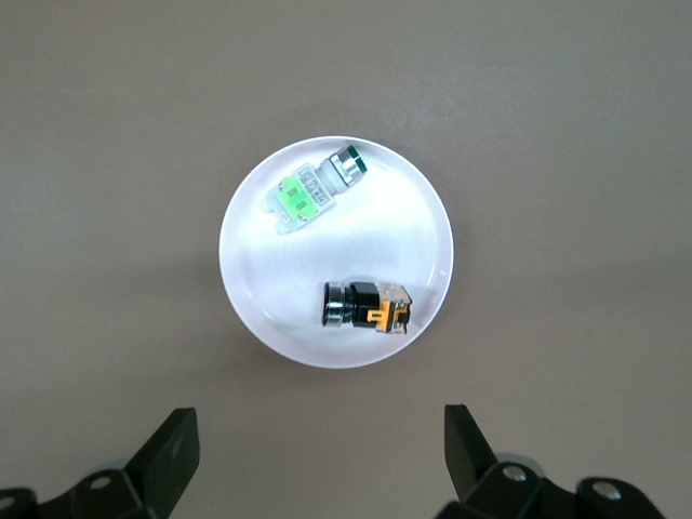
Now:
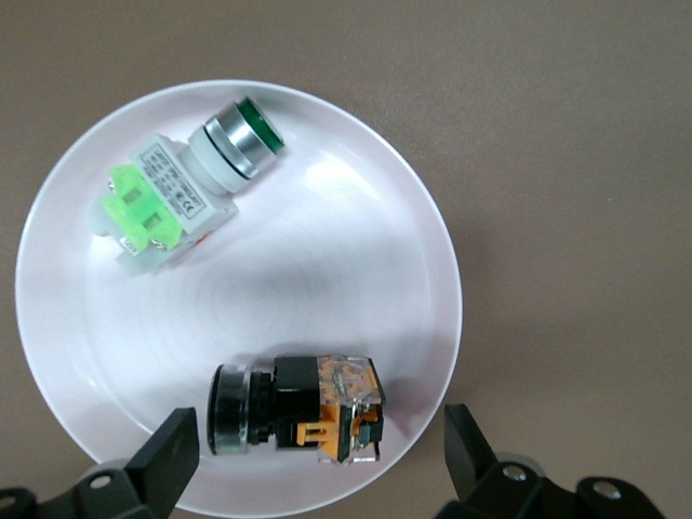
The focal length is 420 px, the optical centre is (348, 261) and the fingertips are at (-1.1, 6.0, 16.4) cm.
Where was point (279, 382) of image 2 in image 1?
[359, 290]
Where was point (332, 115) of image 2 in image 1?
[391, 155]
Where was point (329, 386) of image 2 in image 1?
[383, 294]
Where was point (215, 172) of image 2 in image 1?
[334, 182]
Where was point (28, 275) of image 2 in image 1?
[227, 229]
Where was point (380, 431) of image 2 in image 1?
[407, 318]
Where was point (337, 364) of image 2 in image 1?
[385, 287]
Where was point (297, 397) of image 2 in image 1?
[368, 297]
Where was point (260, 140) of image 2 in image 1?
[357, 166]
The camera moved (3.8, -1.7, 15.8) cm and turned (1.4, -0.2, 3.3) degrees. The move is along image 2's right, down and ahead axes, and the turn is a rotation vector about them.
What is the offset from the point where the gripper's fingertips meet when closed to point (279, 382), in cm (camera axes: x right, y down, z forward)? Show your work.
In image 1: (359, 290)
Lens distortion: small
Without the rotation = (359, 290) rotated by (-1.4, 0.2, -3.3) degrees = (362, 300)
Shift in x = 362 − 279 = 83 px
Pixels from centre = 362 − 348 = 14 px
Depth = (focal length × move right − pixels from centre × move ahead) ÷ shift = (420 × 3.8 − 14 × 15.8) ÷ 83 = (1596 − 221.2) ÷ 83 = 1374.8 ÷ 83 = 16.6 cm
Right of the camera = (x − centre x) × depth ÷ focal length = (279 − 348) × 16.6 ÷ 420 = -2.7 cm
Down from the camera = (y − centre y) × depth ÷ focal length = (382 − 261) × 16.6 ÷ 420 = 4.8 cm
Offset = (right, down, depth) − fingertips = (-2.7, 4.8, 16.6) − (-1.1, 6.0, 16.4) = (-1.6, -1.2, 0.2) cm
Between the fingers? maybe
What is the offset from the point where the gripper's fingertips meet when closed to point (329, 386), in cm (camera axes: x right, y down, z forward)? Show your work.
In image 1: (383, 294)
Lens distortion: small
Without the rotation = (383, 294) rotated by (-1.4, 0.2, -3.3) degrees = (387, 302)
Shift in y = 302 − 386 = -84 px
Pixels from centre = 302 − 261 = 41 px
Depth = (focal length × move down − pixels from centre × move ahead) ÷ shift = (420 × (-1.7) − 41 × 15.8) ÷ (-84) = (-714 − 647.8) ÷ (-84) = -1361.8 ÷ (-84) = 16.2 cm
Right of the camera = (x − centre x) × depth ÷ focal length = (329 − 348) × 16.2 ÷ 420 = -0.7 cm
Down from the camera = (y − centre y) × depth ÷ focal length = (386 − 261) × 16.2 ÷ 420 = 4.8 cm
Offset = (right, down, depth) − fingertips = (-0.7, 4.8, 16.2) − (-1.1, 6.0, 16.4) = (0.4, -1.2, -0.2) cm
Between the fingers? maybe
